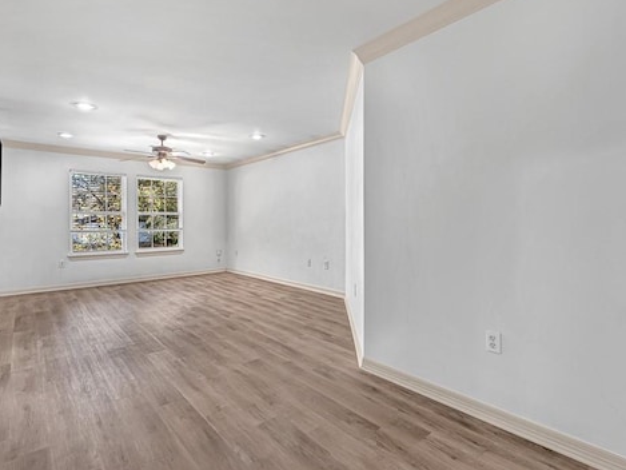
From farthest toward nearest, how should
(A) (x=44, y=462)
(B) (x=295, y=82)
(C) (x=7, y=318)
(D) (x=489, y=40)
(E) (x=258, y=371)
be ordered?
(C) (x=7, y=318)
(B) (x=295, y=82)
(E) (x=258, y=371)
(D) (x=489, y=40)
(A) (x=44, y=462)

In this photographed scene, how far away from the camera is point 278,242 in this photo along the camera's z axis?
6.65 m

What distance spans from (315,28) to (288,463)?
2622 millimetres

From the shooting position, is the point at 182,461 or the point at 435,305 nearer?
the point at 182,461

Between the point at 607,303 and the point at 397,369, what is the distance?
1.33m

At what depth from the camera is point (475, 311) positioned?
223cm

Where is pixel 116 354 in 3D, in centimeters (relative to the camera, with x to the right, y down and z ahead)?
(-172, 104, 305)

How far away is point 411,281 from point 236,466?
154cm

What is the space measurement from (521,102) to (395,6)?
959 mm

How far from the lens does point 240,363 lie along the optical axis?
2905mm

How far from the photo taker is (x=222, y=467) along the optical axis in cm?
172

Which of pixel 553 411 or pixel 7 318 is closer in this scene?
pixel 553 411

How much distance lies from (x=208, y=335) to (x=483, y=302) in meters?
2.56

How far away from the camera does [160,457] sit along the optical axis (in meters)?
1.77

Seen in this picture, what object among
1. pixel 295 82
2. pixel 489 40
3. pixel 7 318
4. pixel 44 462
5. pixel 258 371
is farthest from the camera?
pixel 7 318

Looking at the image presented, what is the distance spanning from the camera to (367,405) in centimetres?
233

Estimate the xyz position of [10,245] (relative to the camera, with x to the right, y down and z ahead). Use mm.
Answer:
(-4850, 153, 5402)

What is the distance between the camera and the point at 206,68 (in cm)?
298

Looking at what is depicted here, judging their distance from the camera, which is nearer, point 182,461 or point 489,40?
point 182,461

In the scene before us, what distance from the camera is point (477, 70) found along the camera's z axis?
7.16 feet

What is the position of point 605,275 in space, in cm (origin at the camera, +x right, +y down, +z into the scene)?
(138, 19, 179)

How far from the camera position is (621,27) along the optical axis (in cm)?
170

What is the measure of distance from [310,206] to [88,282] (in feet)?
13.8
